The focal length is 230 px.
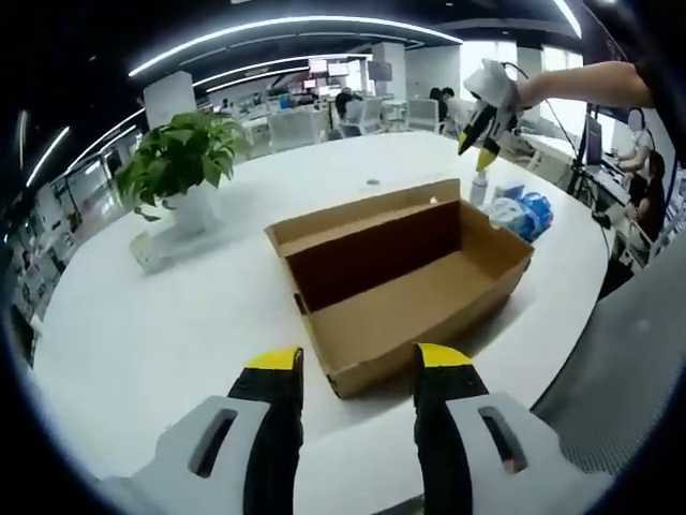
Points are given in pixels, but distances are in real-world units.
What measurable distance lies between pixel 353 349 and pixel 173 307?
1.090 feet

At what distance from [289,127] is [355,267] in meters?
2.04

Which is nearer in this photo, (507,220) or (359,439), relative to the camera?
(359,439)

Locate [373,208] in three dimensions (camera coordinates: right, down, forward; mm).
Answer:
(41, -82, 456)

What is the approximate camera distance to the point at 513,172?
68.8 centimetres

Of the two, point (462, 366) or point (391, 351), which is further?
point (391, 351)

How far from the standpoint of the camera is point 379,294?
31.6 cm

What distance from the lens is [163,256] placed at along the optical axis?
42.4 cm

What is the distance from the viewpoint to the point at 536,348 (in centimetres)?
21.4

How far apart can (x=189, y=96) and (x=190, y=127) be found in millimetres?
5574

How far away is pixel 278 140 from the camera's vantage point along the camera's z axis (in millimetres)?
1929

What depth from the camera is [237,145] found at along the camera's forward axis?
48.9 centimetres

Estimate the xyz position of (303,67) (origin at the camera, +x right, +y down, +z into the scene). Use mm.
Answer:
(-1376, -5072, 4732)

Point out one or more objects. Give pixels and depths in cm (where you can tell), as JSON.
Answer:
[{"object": "shoe box", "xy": [402, 267], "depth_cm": 35.0}, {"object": "desk", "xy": [150, 310]}, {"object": "potted plant", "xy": [182, 166], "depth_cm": 35.1}]

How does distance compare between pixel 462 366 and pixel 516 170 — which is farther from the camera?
pixel 516 170

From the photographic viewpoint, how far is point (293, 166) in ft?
2.57

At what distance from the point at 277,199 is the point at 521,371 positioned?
2.084 feet

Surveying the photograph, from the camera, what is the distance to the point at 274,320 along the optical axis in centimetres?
29.3
